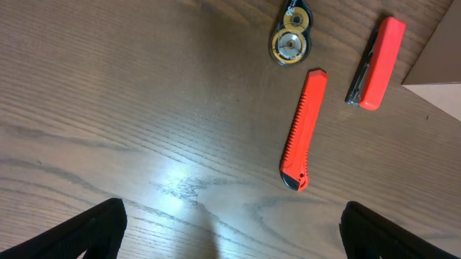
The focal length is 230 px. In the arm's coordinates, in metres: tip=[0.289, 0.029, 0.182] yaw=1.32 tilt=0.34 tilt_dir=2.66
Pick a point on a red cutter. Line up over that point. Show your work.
Red cutter: at (293, 166)
Spot straight below the gripper: (218, 137)
Error right in the image ≈ 0.091 m
Error up in the image ≈ -0.033 m
Image right, in the arm's axes = (cos(yaw), sin(yaw)) = (cos(1.32), sin(1.32)) = (0.248, 0.969)
Image up, in the arm's axes = (-sin(yaw), cos(yaw)) = (-0.969, 0.248)
Move = error right · image right + error up · image up = 0.091 · (0.248, 0.969) + (-0.033) · (-0.969, 0.248) = (0.055, 0.080) m
New position = tip + move = (0.289, 0.029) + (0.055, 0.080) = (0.344, 0.109) m
Distance to move = √(0.055² + 0.080²) = 0.097 m
Lined up before the move (within 0.02 m)? 0.097 ≥ 0.02, so no
